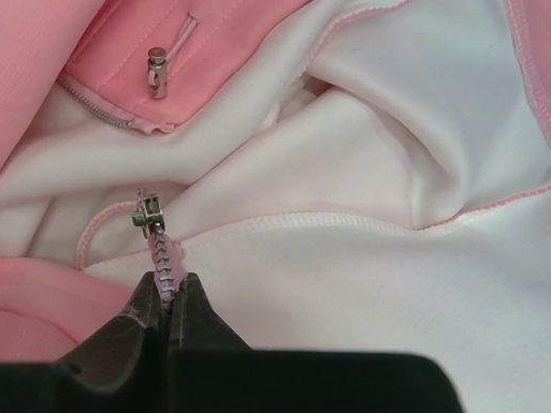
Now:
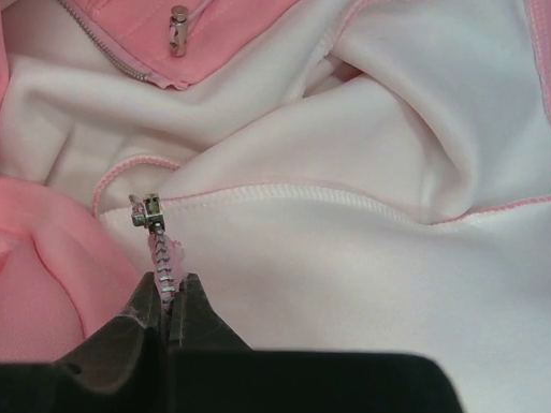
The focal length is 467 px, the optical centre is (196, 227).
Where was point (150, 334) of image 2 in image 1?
on the gripper
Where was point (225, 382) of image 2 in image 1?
on the gripper
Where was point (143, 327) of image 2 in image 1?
on the gripper
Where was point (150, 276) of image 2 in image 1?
on the gripper
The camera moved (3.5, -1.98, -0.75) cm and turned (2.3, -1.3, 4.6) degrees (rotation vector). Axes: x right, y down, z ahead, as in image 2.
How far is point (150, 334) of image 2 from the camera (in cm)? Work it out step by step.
Same point in image 1: it moves with the camera, so can't triangulate
Depth by eye ≈ 9.3 cm
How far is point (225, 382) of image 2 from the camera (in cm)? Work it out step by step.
Same point in image 1: it moves with the camera, so can't triangulate
Depth by eye ≈ 3.2 cm
